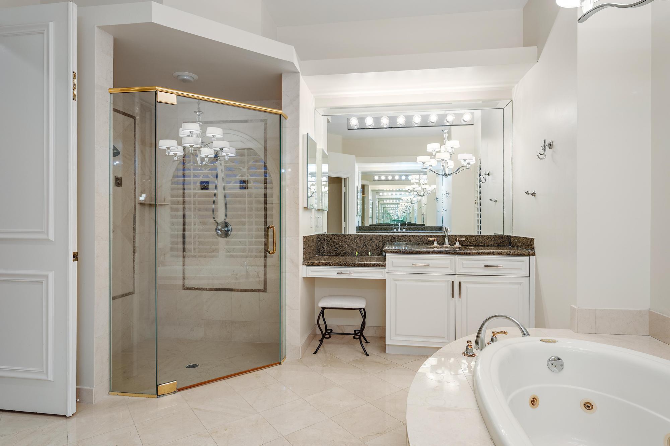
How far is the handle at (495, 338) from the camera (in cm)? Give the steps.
Edge pixels: (487, 343), (507, 331)
Actual size ≈ 13.1 cm
Size in pixels = √((507 - 487)² + (343 - 331)²) = 23 px
Focal length ≈ 370 px
Distance from the camera = focal length × actual size / size in pixels = 370 × 13.1 / 23 = 210.7 cm
